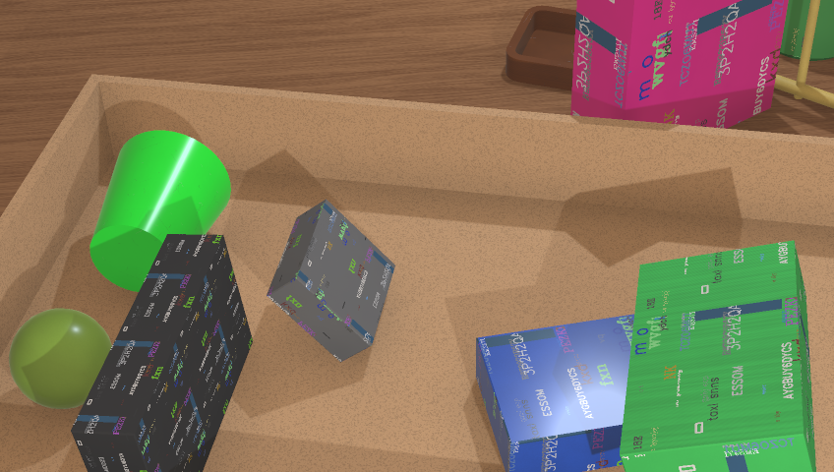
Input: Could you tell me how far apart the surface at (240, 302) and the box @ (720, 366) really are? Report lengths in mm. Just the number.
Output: 316
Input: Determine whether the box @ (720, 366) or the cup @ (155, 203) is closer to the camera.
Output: box
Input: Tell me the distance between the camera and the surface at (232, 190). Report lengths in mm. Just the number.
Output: 1083
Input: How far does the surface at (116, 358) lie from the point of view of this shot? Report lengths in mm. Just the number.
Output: 816
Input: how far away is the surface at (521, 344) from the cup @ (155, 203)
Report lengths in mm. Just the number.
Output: 264
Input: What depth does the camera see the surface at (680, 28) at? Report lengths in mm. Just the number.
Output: 1031
